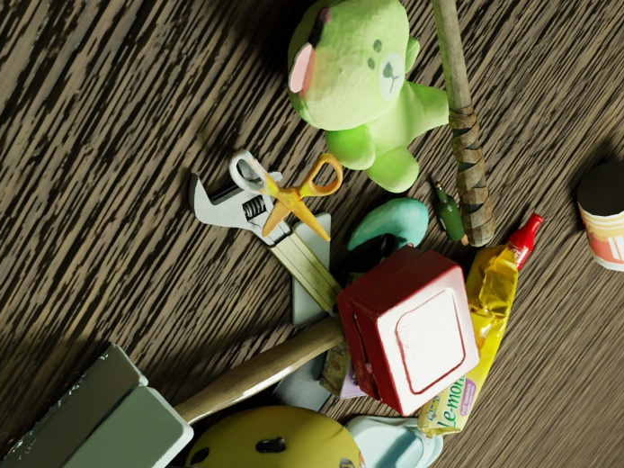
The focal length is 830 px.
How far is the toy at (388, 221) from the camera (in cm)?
92.1
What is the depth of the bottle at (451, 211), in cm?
97.4
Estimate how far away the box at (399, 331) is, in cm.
92.4
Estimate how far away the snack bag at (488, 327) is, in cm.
108.9
